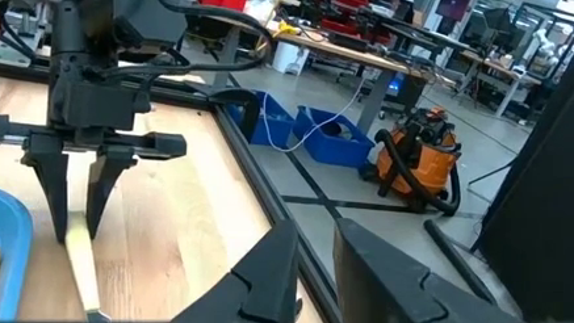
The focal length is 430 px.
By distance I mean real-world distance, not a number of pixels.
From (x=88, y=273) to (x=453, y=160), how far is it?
266.5 centimetres

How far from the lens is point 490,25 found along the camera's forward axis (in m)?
4.92

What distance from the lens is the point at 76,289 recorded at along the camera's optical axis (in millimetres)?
315

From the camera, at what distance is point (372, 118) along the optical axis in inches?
128.28

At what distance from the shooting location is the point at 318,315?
1.241 ft

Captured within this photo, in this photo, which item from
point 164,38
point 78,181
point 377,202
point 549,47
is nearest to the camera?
point 164,38

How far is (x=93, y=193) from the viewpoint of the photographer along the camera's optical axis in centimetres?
36.0

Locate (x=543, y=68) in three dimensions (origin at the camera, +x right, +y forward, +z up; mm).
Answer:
(2887, 4872, 1046)

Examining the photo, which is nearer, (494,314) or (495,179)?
(494,314)

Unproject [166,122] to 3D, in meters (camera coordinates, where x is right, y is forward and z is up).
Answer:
(-0.180, 0.626, 0.058)

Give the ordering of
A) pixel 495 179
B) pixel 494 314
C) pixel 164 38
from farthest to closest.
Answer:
pixel 495 179, pixel 164 38, pixel 494 314

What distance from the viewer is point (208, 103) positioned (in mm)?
716

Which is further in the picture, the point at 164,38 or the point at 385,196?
the point at 385,196

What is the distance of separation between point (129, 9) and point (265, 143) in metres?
2.55

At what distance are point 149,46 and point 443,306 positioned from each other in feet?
1.02

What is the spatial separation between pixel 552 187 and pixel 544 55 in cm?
347.6

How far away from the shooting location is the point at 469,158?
12.338 feet

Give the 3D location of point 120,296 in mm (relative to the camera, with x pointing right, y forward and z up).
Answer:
(-129, 323, -104)

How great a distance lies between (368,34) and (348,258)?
3448 mm

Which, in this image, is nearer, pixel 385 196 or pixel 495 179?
pixel 385 196

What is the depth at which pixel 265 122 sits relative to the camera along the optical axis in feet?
9.17

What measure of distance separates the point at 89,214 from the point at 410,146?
2.51 m

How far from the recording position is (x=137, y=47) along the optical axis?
324mm
